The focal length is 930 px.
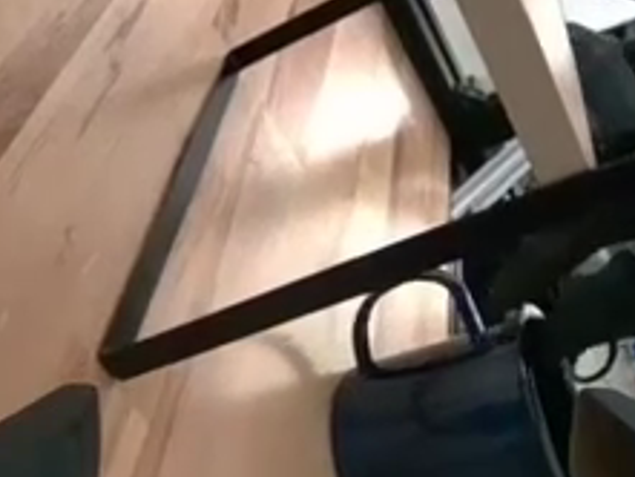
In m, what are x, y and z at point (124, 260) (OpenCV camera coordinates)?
(-0.064, 0.007, 0.308)

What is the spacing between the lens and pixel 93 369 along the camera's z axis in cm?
27.4

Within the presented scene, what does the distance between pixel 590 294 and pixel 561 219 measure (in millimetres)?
196

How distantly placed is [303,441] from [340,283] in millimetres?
156

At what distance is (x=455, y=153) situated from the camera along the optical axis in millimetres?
814

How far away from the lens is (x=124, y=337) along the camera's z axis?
288 mm

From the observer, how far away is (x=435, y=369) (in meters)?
0.405

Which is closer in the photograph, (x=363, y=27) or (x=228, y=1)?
(x=228, y=1)

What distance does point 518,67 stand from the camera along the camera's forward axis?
0.676 feet

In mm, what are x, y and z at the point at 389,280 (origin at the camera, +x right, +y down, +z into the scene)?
(18, 11, 238)

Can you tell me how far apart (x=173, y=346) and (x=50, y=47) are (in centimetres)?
11.6

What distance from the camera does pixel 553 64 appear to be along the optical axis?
8.36 inches

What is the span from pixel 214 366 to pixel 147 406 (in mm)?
49

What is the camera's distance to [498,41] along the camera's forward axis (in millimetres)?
203

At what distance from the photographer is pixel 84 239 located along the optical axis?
29.1 centimetres

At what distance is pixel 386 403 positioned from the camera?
0.403 metres

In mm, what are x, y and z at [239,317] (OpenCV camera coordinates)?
(-21, 22, 253)

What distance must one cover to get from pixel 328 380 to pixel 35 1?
209mm

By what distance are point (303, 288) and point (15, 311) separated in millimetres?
79
